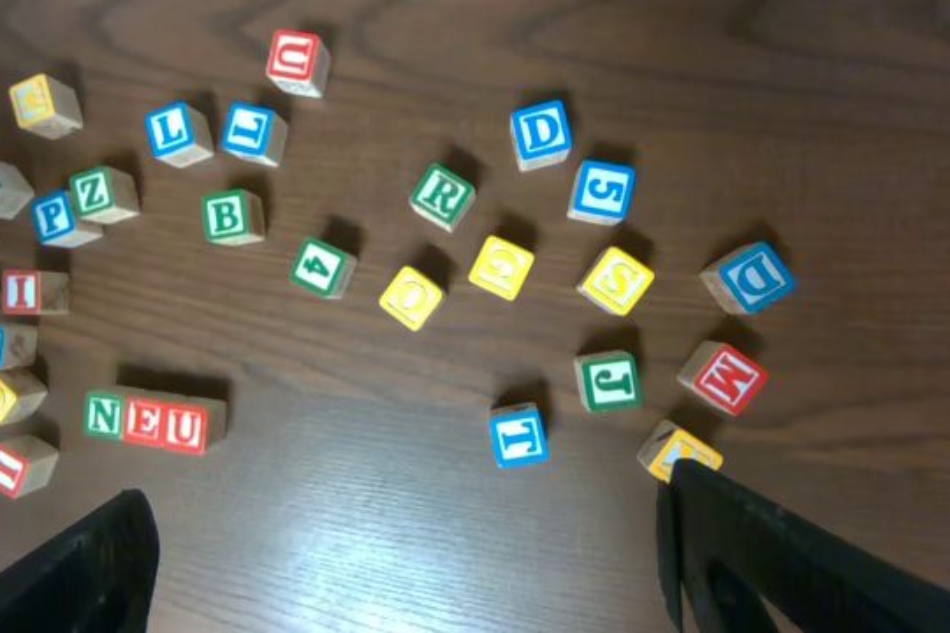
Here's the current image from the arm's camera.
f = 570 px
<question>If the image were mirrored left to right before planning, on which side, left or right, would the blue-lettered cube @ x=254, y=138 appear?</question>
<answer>right</answer>
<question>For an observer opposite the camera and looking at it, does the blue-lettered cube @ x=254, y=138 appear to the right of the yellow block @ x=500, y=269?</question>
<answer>yes</answer>
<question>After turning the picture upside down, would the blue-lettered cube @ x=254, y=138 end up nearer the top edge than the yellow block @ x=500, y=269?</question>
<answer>no</answer>
